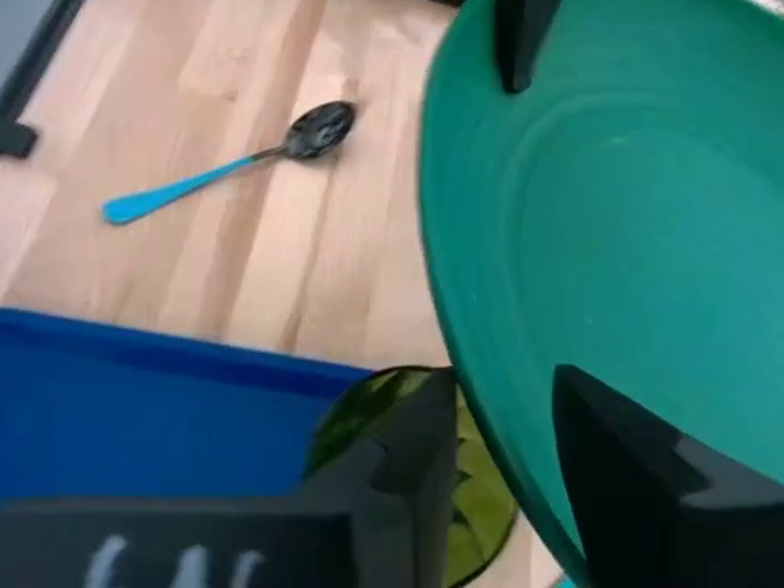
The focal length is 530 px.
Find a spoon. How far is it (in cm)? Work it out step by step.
Position in the image: (319, 129)
Edges: (116, 223), (356, 114)
Size in pixels = sqrt((356 - 116)^2 + (223 - 114)^2) = 264 px
Physical size: about 19.5 cm
Distance = focal length * physical size / size in pixels = 530 * 19.5 / 264 = 39.1 cm
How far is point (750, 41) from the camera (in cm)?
20.3
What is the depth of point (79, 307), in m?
0.348
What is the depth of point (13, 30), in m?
0.413
